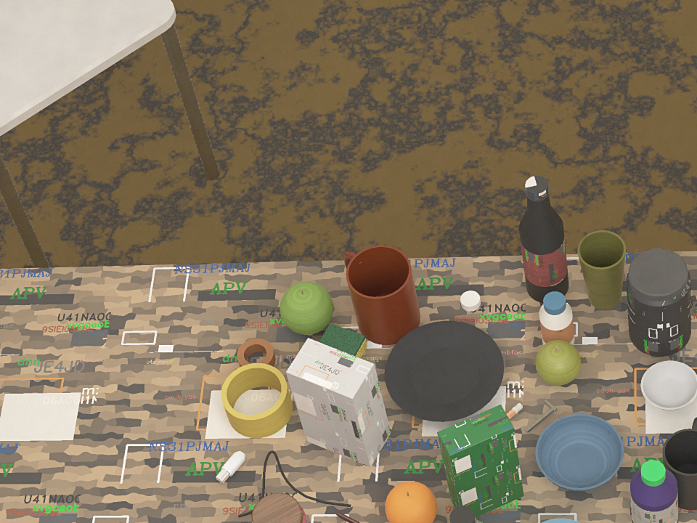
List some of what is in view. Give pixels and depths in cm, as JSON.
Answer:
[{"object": "box", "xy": [339, 402], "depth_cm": 262.9}]

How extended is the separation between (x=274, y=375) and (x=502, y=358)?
0.313 meters

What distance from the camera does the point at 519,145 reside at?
3886 millimetres

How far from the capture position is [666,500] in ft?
8.354

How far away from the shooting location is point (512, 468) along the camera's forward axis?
2.618 meters

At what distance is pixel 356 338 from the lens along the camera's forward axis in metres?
2.834

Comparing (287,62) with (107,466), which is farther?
(287,62)

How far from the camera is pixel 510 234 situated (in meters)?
3.767

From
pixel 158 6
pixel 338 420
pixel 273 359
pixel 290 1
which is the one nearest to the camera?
pixel 338 420

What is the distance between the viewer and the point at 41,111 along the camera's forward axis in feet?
13.488

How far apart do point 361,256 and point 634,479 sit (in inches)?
20.02

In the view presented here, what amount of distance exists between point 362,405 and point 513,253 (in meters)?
1.153

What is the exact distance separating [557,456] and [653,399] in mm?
154

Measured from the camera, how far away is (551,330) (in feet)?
9.062

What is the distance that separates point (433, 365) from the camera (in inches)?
110.92

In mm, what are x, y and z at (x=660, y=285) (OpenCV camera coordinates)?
(407, 32, 2670)

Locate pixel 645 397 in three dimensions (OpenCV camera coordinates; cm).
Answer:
(39.5, 18.1, 272.0)

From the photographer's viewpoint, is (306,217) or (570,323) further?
(306,217)
